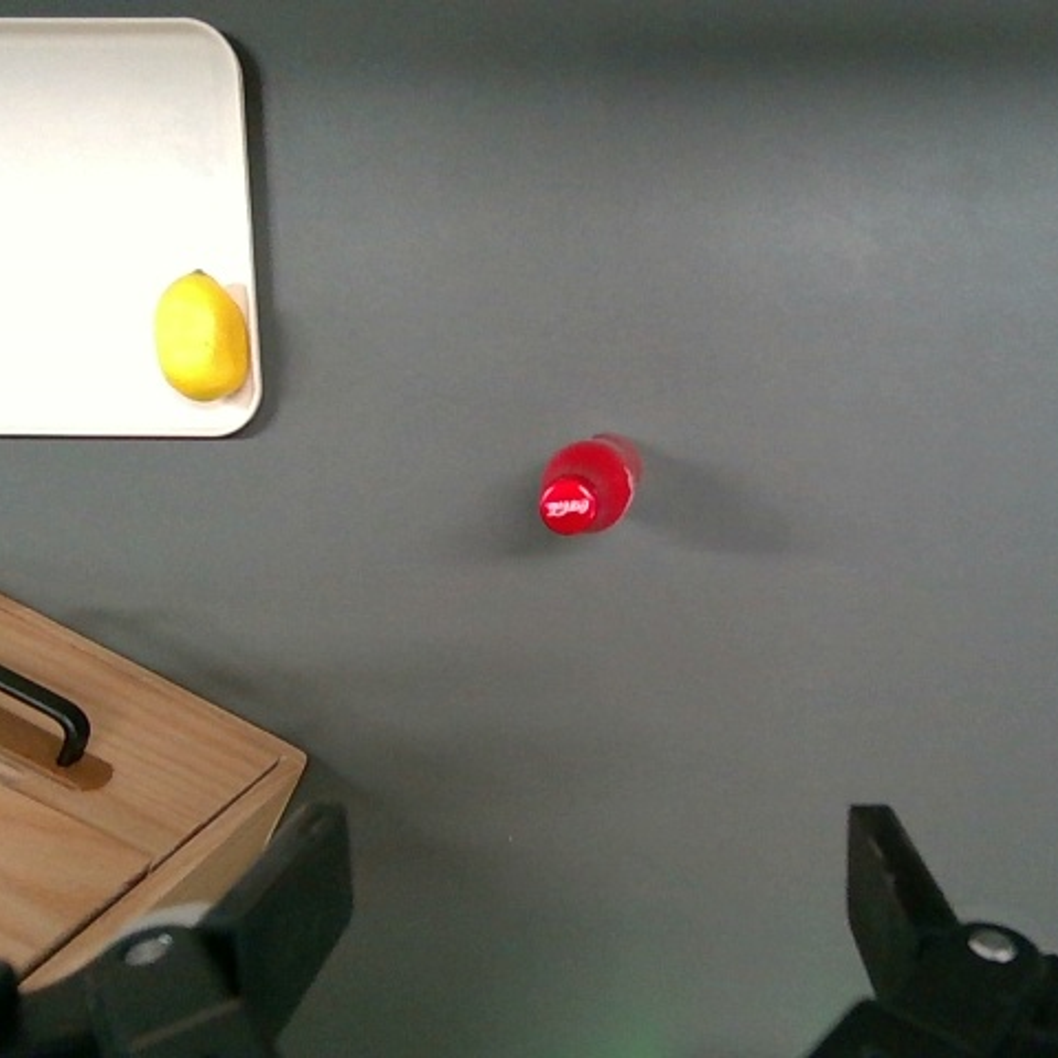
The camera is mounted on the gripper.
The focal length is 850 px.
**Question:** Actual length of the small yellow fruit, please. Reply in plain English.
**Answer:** Roughly 8.3 centimeters at its longest.

